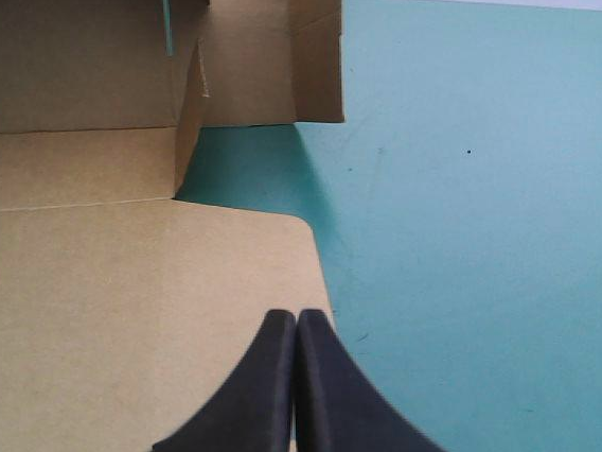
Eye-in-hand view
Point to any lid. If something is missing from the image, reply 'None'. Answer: 110,317
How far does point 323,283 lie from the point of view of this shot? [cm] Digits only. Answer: 32.9
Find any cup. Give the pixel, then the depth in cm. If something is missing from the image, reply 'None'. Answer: None
